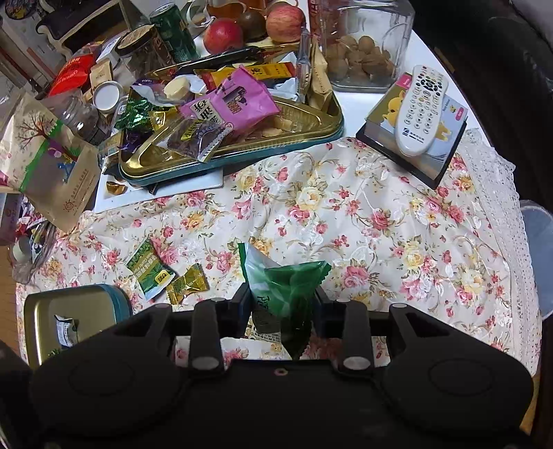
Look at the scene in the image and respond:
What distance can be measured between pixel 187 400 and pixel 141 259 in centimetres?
29.9

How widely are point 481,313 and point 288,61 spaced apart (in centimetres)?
43.1

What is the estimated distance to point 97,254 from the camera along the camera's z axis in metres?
0.320

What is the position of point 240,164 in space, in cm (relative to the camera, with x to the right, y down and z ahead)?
(-5.3, -7.6, 30.8)

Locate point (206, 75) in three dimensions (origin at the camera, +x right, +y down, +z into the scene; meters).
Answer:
(-0.100, -0.198, 0.284)

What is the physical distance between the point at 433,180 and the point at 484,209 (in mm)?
86

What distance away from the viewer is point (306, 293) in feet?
0.407

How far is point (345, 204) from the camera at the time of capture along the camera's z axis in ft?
0.925

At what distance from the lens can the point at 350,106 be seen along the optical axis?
1.106 ft

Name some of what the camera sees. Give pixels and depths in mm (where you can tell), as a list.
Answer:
- remote [420,111]: 246 mm
- heaped gold tray [311,136]: 289 mm
- tin tray [41,311]

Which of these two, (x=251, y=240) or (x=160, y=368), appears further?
(x=251, y=240)

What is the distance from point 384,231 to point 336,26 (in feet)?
0.876

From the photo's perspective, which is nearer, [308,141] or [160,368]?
[160,368]

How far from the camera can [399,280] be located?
26.0 cm

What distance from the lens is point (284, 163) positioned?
28.9 cm

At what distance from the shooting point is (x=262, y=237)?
29.3cm

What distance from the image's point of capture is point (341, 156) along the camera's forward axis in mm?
296

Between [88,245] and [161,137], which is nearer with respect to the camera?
[161,137]
